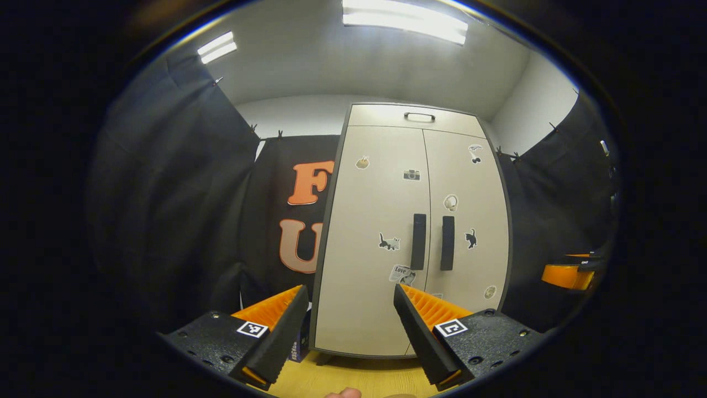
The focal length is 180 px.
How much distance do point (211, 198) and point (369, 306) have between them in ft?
2.544

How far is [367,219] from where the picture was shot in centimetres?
42.9

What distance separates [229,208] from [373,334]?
2.840 feet

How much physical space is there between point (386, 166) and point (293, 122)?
74.44 inches

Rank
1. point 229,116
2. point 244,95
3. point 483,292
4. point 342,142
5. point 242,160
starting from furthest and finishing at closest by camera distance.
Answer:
point 244,95 > point 242,160 > point 229,116 > point 342,142 > point 483,292

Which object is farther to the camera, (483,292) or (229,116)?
(229,116)

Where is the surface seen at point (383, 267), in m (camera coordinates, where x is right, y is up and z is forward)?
(0.073, -0.171, 0.379)

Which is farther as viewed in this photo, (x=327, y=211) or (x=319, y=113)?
(x=319, y=113)

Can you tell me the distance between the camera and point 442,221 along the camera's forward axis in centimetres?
36.7

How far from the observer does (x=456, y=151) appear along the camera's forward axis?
1.533ft

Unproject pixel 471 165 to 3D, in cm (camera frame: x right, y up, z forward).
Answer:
(36.7, 12.9, 44.1)

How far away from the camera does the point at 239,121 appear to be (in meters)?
0.821

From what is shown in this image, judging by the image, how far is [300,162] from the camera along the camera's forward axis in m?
1.058

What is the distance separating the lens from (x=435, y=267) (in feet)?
1.181

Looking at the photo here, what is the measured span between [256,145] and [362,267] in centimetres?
122.5

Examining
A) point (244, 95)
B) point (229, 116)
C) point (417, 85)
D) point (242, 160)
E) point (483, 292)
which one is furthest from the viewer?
point (244, 95)

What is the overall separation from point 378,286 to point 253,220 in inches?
31.06

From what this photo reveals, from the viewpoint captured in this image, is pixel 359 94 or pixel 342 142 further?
pixel 359 94

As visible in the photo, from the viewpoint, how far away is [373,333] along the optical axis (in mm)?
315

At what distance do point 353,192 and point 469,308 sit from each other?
0.482m

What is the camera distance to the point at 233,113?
72.3 cm

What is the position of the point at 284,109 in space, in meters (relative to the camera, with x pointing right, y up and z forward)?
(-0.923, 1.433, 1.963)

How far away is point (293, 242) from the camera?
86.1 centimetres
